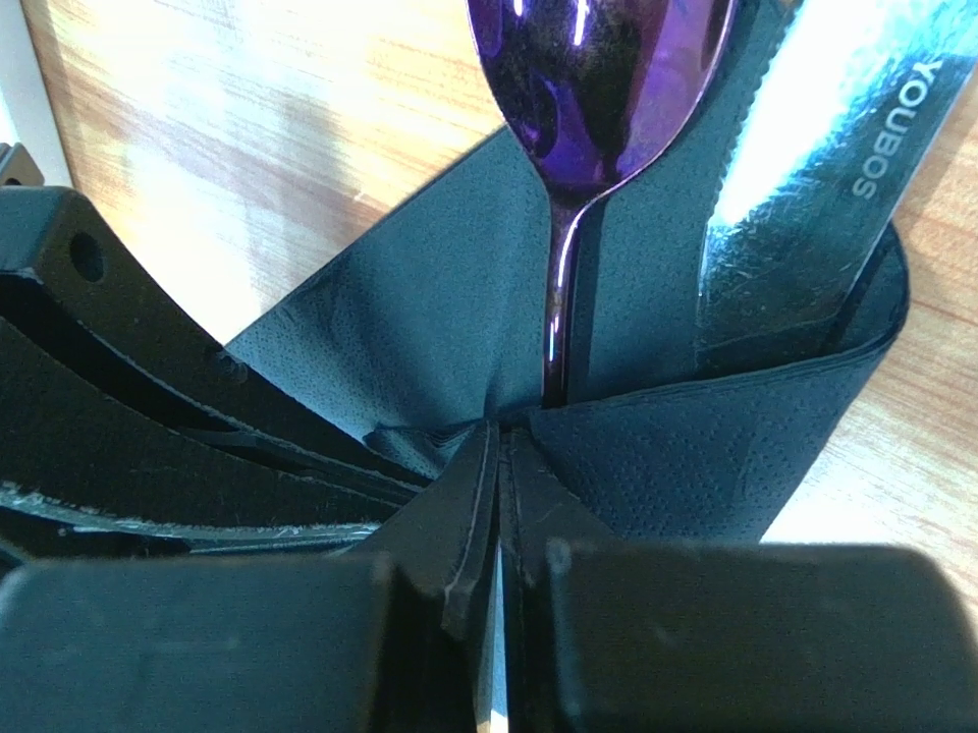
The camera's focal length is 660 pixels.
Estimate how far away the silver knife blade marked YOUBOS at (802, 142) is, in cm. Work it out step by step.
Physical span ≈ 2.2 cm
Opposite edges: (747, 111), (901, 198)
Span in pixels = √((901 - 747)² + (198 - 111)²) = 177 px
Depth = focal length × physical span / span in pixels = 660 × 2.2 / 177 = 8.2 cm
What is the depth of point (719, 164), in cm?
9.3
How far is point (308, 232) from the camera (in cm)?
15.7
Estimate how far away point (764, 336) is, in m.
0.102
